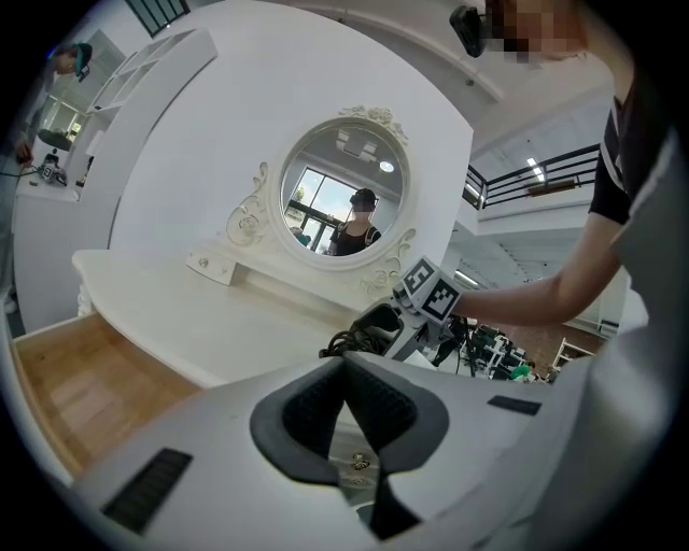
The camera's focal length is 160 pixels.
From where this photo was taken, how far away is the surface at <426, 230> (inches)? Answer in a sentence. The distance between the lens and the surface at <426, 230> is 23.2 in.
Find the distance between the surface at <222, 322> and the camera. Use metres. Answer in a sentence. The surface at <222, 322> sits 0.260 m from the camera.
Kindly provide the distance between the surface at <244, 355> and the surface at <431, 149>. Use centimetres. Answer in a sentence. The segment joining the surface at <244, 355> and the surface at <431, 149> has a length of 91.6 cm.
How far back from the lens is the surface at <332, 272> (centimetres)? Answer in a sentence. From where the picture was taken, the surface at <332, 272> is about 53.7 cm away.
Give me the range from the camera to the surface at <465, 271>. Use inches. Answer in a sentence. The depth of the surface at <465, 271> is 155.4 in.
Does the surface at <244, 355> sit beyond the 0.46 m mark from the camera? no
